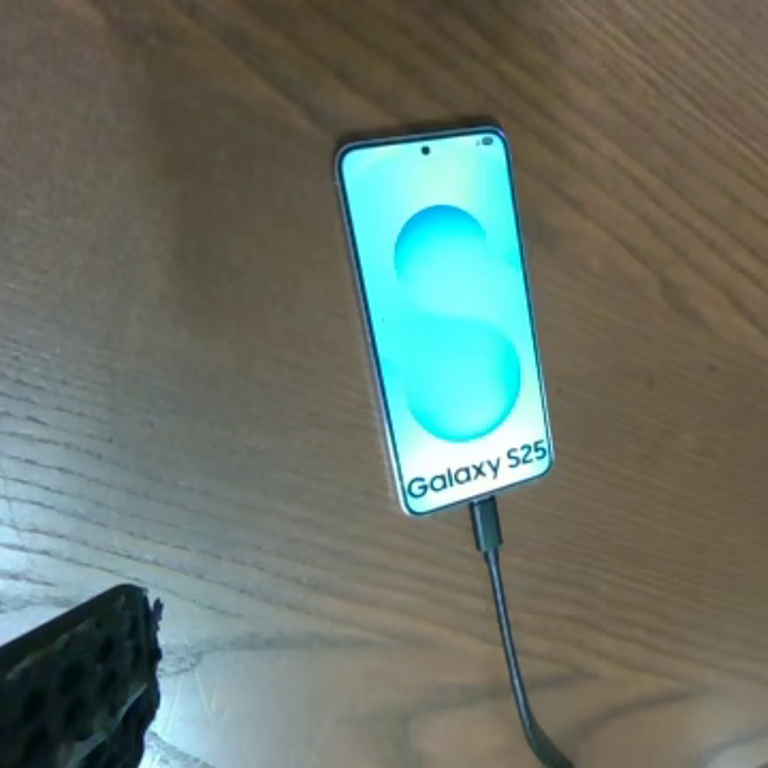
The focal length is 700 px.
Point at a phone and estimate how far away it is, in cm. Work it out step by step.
Location: (429, 201)
Endpoints: (417, 135), (484, 496)
Apparent size = sqrt((484 - 417)^2 + (496 - 135)^2) = 367 px
Actual size ≈ 14.5 cm
Distance from the camera = focal length * actual size / apparent size = 700 * 14.5 / 367 = 27.7 cm
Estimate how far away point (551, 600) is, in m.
0.323
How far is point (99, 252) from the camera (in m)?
0.226
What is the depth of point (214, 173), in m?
0.237
